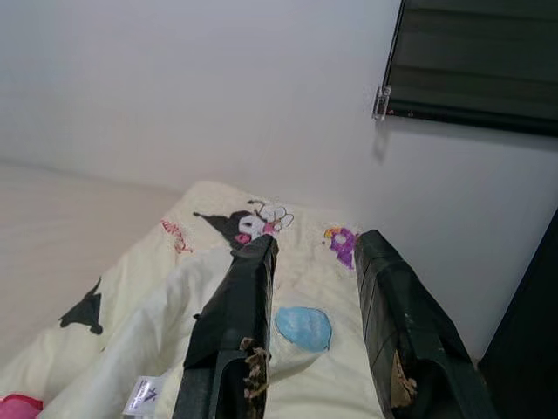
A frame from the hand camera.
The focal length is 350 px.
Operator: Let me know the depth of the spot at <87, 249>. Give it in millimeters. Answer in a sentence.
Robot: It's 818 mm away.
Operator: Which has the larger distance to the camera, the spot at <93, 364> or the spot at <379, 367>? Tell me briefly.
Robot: The spot at <93, 364>.
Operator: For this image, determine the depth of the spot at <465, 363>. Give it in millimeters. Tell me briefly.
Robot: Estimated at 64 mm.
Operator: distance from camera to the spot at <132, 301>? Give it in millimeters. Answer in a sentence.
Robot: It's roughly 614 mm from the lens.
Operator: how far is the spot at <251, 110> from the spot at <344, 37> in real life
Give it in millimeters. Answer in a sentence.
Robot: It's about 293 mm.
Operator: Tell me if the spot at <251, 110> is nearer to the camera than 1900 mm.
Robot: yes
